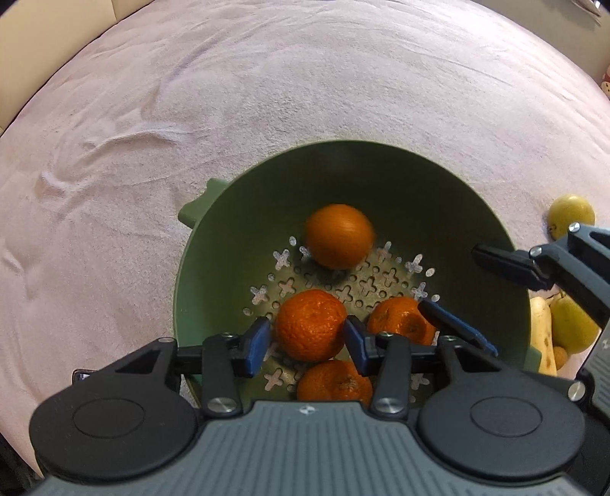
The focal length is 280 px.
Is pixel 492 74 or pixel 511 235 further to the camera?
pixel 492 74

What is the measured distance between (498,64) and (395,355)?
2.173 feet

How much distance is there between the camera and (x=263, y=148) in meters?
0.259

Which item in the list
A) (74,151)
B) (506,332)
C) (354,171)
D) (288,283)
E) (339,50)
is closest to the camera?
(506,332)

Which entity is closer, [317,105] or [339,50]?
[317,105]

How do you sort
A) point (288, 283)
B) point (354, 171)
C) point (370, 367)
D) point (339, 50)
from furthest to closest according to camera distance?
point (339, 50) → point (288, 283) → point (354, 171) → point (370, 367)

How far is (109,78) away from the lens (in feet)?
1.081

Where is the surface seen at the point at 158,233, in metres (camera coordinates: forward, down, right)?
(0.220, -0.019, -0.126)

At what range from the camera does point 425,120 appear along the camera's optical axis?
0.291 m

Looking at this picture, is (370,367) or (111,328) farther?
(111,328)

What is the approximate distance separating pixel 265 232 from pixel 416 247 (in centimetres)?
11.4

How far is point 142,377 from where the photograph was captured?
2.58 inches

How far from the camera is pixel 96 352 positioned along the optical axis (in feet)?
0.587

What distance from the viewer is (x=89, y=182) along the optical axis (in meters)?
0.241

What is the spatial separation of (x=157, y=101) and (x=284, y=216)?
268 millimetres

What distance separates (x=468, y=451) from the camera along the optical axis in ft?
0.137

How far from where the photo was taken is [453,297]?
189 mm

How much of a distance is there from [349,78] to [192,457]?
1.285 feet

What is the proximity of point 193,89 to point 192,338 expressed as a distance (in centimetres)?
32.1

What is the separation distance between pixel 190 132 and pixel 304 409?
293mm

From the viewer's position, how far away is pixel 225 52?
13.48 inches

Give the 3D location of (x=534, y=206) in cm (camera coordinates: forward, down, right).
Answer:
(25.3, -5.8, 26.9)

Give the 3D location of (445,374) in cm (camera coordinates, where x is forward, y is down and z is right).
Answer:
(7.2, 3.5, 4.1)
